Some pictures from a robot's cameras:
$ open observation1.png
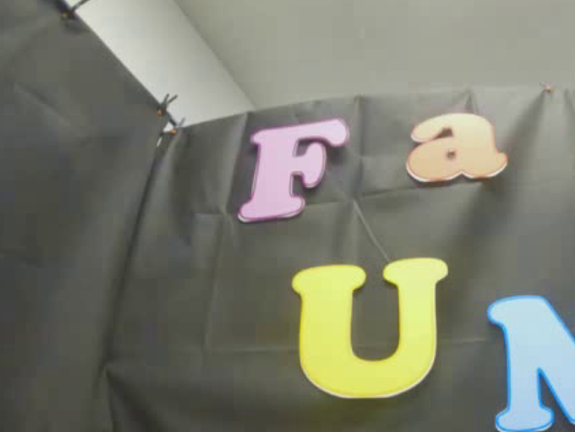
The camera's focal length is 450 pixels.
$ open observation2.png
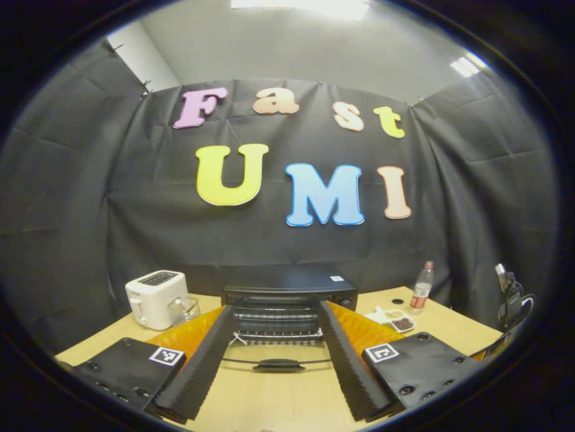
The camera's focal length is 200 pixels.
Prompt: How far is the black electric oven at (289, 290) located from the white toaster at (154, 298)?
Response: 399 mm

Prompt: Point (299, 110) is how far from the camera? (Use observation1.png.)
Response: 1406 mm

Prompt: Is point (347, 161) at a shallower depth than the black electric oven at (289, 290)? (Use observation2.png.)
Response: no

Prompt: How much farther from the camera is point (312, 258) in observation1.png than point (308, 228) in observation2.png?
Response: 188 mm

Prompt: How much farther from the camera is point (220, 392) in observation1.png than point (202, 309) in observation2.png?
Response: 309 mm

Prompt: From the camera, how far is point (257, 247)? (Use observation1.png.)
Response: 1134 mm

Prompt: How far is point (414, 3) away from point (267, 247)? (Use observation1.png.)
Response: 1947 mm

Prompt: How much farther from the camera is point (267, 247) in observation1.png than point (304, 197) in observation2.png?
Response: 247 mm

